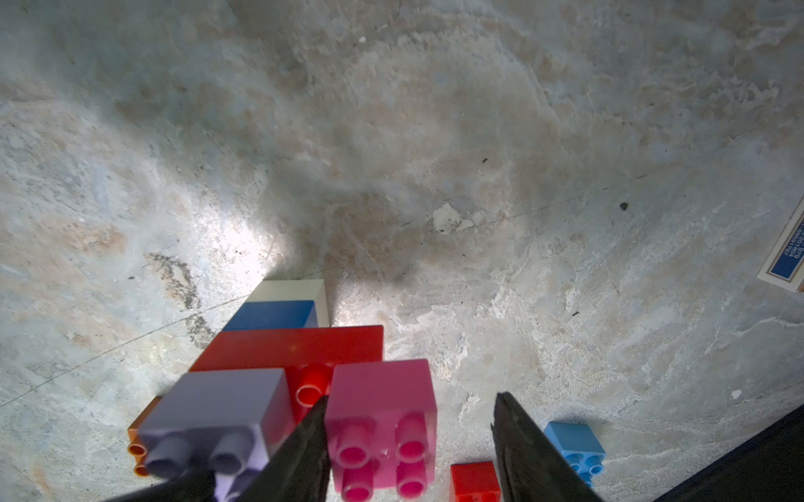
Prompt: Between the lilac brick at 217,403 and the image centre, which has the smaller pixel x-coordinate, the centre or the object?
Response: the object

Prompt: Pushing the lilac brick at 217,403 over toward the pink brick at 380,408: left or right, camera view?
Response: right

